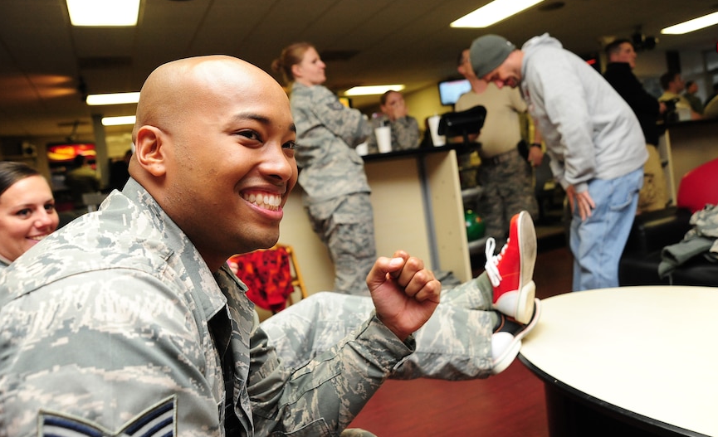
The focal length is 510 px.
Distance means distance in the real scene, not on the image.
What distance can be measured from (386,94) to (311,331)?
3.93 m

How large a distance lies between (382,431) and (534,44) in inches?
66.2

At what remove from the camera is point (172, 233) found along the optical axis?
2.27 ft

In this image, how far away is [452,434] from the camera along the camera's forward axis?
1.61 m

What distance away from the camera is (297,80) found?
2696 mm

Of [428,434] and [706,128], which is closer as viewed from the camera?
[428,434]

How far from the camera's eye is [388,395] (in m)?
1.98

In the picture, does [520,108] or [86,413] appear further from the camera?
[520,108]

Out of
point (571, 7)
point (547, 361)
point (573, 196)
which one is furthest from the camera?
point (571, 7)

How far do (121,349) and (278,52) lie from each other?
6177mm

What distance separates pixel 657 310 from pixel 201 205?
1159 mm

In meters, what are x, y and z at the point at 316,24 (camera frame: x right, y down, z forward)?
(-0.44, -2.02, 5.36)

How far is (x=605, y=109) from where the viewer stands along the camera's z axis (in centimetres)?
215

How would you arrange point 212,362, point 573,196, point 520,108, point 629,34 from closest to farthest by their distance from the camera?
point 212,362
point 573,196
point 520,108
point 629,34

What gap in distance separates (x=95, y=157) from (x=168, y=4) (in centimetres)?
876

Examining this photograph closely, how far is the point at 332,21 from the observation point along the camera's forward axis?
5.35 m

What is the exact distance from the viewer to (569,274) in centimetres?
355

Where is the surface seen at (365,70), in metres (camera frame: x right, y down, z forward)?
(0.10, -2.31, 8.05)

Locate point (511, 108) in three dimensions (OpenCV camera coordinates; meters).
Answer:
(1.15, -0.83, 3.87)

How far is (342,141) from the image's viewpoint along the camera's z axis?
109 inches

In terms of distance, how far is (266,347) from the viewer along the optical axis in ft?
3.15

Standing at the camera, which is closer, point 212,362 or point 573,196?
point 212,362

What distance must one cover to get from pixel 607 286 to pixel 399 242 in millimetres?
1592
